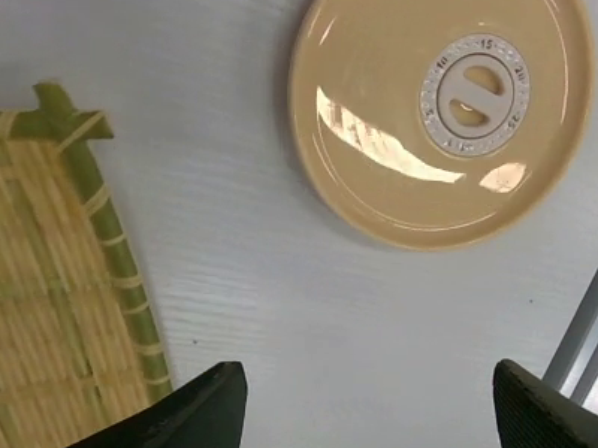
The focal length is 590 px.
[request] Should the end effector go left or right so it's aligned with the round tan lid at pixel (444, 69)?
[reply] right
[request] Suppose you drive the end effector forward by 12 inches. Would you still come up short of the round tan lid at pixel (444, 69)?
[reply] no
